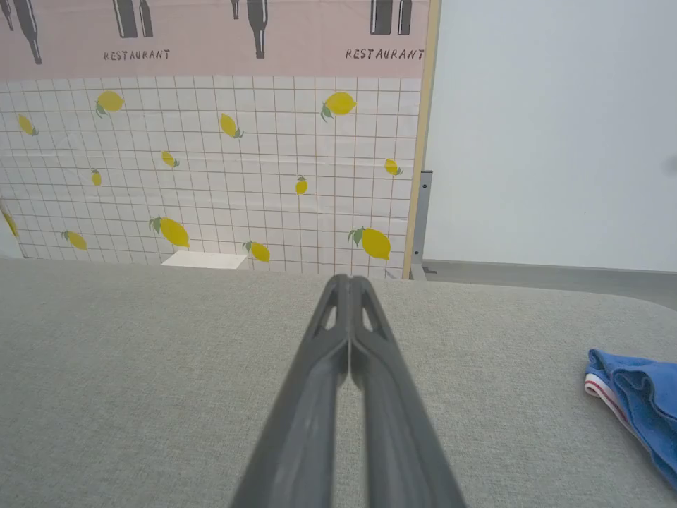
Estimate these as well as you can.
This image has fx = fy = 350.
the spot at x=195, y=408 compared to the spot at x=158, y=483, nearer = The spot at x=158, y=483
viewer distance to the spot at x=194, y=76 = 75 centimetres
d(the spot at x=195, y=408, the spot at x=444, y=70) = 88 centimetres
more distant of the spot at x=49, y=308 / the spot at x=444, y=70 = The spot at x=444, y=70
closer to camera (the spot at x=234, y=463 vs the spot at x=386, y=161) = The spot at x=234, y=463
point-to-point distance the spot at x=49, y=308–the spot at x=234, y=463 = 29 centimetres
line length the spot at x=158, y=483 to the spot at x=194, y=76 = 80 centimetres
